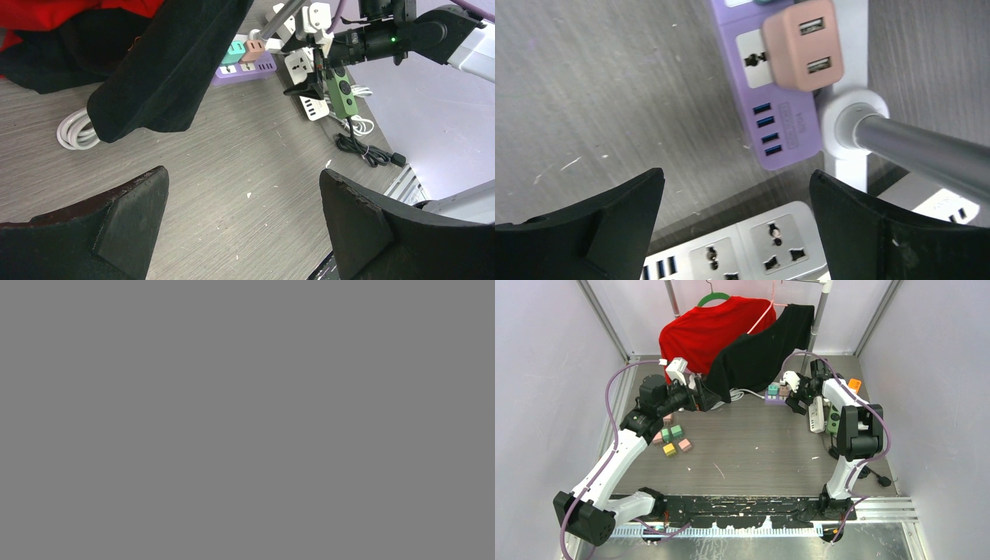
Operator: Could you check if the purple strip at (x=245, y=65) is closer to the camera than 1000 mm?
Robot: yes
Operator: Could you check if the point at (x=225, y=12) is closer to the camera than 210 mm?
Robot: yes
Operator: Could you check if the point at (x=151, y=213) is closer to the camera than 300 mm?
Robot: yes
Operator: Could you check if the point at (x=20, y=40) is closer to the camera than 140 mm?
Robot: no
